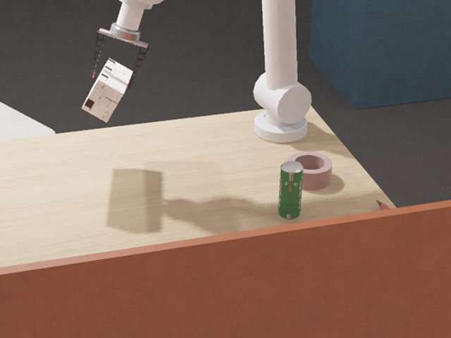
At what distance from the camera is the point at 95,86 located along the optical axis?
8.722 feet

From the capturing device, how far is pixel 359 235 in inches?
79.45

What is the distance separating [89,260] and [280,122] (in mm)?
1269

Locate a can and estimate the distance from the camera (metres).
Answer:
(290,189), 2.684 metres

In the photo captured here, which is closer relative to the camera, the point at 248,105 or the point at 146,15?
the point at 248,105

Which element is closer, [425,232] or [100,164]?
[425,232]

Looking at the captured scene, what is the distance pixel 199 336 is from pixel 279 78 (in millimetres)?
1122

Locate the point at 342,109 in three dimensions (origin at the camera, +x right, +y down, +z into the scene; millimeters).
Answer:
(503, -257, 4988)

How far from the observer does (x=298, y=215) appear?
8.959 ft

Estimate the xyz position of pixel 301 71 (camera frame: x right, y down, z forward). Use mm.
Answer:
(351, -448, 5317)

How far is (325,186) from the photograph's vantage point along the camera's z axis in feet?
9.38

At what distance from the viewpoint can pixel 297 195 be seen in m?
2.70

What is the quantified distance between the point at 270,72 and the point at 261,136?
0.594 feet

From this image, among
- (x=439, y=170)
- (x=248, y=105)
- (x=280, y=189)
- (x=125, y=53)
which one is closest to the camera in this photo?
(x=280, y=189)

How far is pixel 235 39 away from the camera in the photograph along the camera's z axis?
5.62 meters

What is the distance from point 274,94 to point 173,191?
40.0cm

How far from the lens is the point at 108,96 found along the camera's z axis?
2.67m

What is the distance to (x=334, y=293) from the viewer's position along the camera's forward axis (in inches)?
81.29
